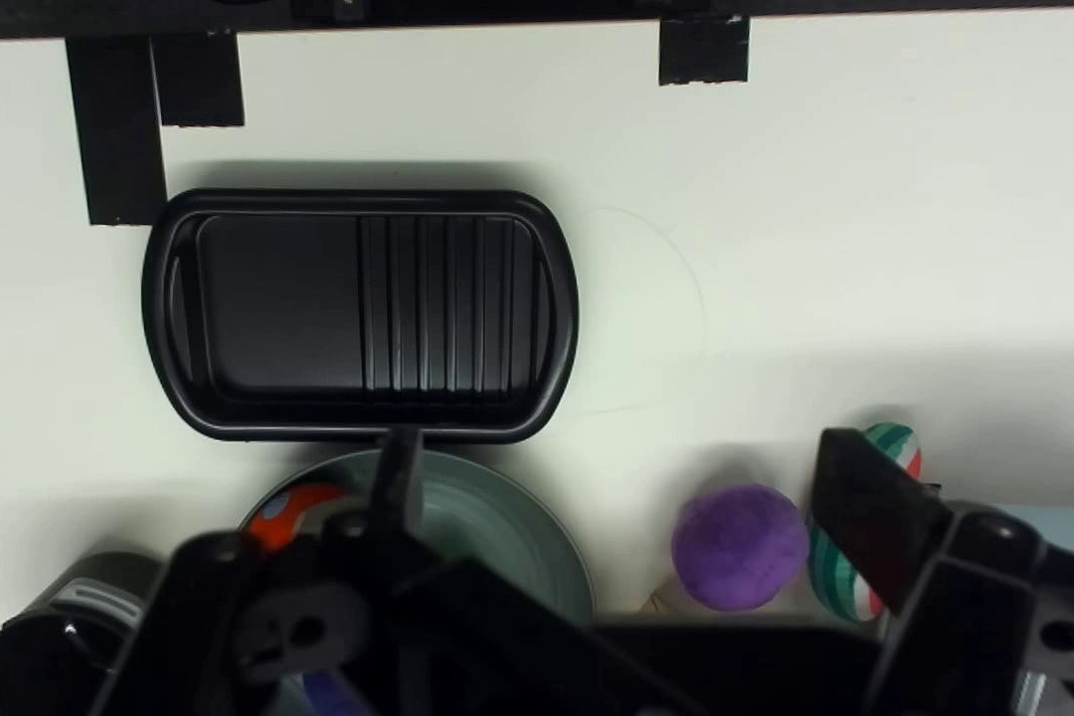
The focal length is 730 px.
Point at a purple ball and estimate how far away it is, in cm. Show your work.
Position in the image: (738, 543)
Edges: (675, 568), (805, 527)
Apparent size = sqrt((805 - 675)^2 + (568 - 527)^2) = 136 px
Physical size ≈ 8.0 cm
Distance = focal length * physical size / apparent size = 730 * 8.0 / 136 = 42.9 cm
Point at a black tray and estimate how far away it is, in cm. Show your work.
Position in the image: (358, 311)
Edges: (144, 314), (575, 317)
Apparent size = sqrt((575 - 144)^2 + (317 - 314)^2) = 431 px
Physical size ≈ 25.5 cm
Distance = focal length * physical size / apparent size = 730 * 25.5 / 431 = 43.2 cm
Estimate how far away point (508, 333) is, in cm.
45.5
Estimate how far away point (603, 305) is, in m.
0.454
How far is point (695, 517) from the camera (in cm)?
45.6
